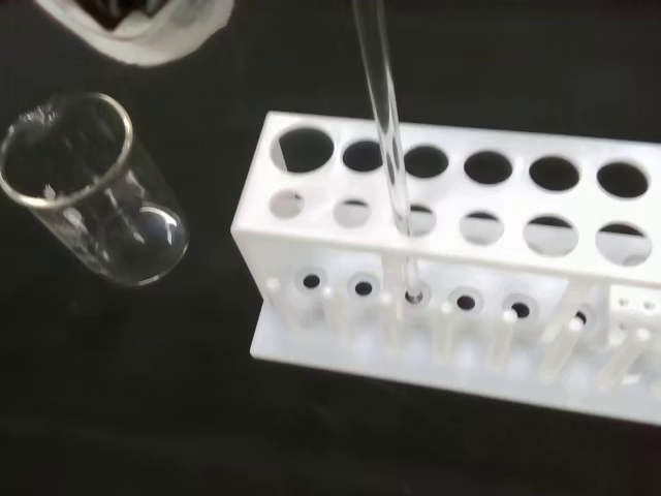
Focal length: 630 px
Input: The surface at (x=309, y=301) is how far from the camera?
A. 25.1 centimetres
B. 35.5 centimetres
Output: B
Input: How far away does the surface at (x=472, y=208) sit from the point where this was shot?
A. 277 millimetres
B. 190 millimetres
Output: A
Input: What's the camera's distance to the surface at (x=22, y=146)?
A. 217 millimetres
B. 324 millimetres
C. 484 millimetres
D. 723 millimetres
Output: B
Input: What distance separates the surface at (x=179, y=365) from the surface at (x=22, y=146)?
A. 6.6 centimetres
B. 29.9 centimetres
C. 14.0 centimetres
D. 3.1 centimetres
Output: C
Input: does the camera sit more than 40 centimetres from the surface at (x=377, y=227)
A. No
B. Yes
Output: A
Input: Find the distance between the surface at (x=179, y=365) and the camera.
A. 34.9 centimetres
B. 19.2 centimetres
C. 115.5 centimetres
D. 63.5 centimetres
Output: A
